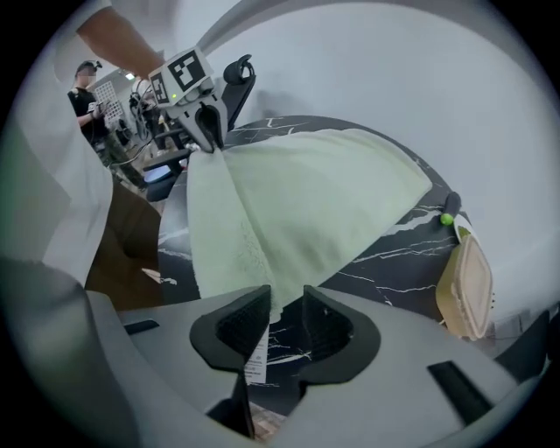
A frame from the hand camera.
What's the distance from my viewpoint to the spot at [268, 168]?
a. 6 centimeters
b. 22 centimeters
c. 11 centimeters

b. 22 centimeters

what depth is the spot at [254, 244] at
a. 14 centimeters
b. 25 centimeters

a. 14 centimeters

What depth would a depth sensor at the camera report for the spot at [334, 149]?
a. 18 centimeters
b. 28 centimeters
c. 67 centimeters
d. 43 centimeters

b. 28 centimeters

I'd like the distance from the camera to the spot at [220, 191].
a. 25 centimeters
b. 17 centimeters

b. 17 centimeters

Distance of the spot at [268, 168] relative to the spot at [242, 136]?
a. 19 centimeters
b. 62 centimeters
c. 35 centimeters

a. 19 centimeters

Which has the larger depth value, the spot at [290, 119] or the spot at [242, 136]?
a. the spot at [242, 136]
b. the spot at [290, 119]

b. the spot at [290, 119]

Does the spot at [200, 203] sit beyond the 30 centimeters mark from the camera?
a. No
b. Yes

a. No

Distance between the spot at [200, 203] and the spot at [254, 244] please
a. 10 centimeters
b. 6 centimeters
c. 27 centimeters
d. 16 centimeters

a. 10 centimeters

